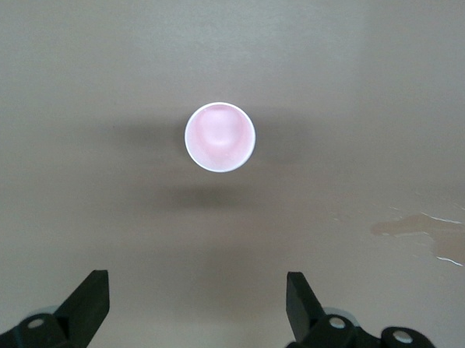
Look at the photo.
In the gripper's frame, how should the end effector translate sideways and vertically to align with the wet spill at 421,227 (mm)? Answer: Go 316 millimetres to the right and 58 millimetres down.
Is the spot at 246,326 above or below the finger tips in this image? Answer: In the image, the spot at 246,326 is below the finger tips.
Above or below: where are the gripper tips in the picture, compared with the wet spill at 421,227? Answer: The gripper tips appear below the wet spill at 421,227 in the picture.
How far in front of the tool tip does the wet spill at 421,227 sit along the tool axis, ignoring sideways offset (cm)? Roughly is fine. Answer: 28 centimetres or so.
